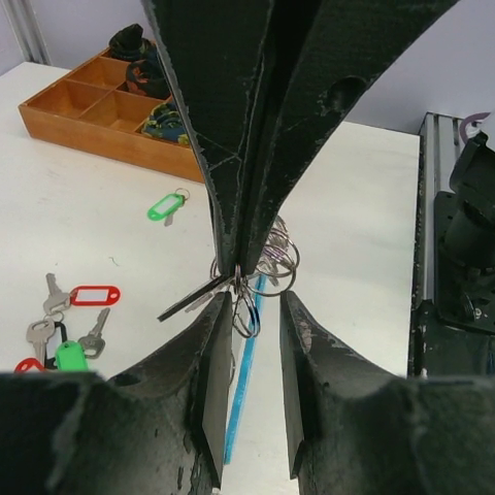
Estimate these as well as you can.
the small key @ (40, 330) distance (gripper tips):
295mm
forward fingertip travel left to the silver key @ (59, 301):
126mm
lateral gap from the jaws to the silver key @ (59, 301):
Left 191mm
